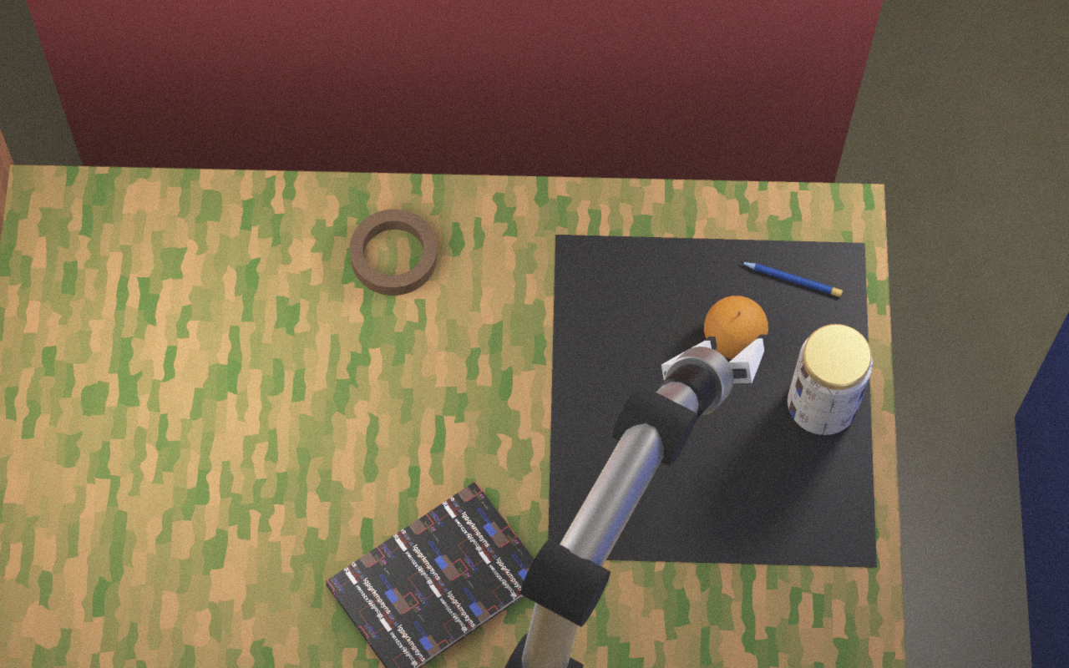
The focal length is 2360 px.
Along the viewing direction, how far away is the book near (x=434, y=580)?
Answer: 9.1 ft.
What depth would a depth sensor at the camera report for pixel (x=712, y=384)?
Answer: 8.5 ft.
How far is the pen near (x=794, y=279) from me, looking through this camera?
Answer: 9.6 ft.
